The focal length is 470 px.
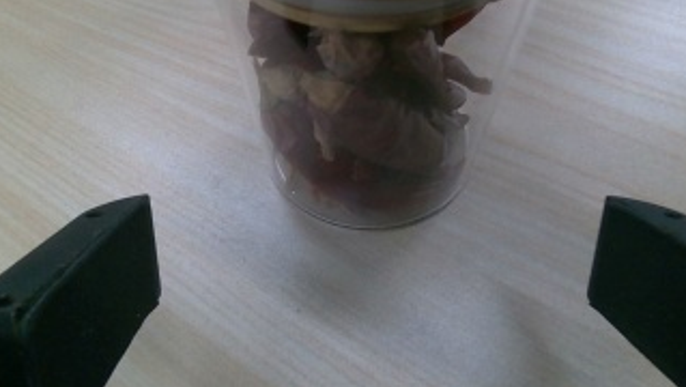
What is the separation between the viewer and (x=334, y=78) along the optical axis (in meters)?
0.084

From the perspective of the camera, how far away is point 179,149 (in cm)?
14.7

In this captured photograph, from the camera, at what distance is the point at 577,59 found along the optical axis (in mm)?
160

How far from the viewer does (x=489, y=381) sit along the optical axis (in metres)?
0.112

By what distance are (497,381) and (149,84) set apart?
0.465 ft

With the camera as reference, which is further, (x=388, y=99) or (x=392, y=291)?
(x=392, y=291)

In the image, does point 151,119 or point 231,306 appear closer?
point 231,306

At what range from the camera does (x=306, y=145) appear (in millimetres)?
106

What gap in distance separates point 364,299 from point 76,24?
15.5 centimetres

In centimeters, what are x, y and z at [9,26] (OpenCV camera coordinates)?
(-13.2, -6.6, 17.9)

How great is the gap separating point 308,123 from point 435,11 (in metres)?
0.038

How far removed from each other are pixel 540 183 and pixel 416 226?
39 millimetres

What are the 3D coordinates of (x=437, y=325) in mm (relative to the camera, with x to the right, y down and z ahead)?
(24, 33, 119)

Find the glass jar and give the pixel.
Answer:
[370,87]

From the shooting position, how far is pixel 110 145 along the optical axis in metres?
0.149

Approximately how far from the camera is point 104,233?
72 millimetres

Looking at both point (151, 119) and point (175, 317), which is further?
point (151, 119)

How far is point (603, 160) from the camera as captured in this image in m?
0.140
